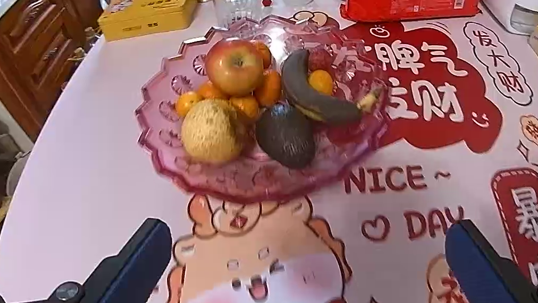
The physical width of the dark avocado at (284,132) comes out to 3 inches.
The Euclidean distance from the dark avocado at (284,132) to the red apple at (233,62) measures 4 inches.
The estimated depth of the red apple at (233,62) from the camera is 13 inches.
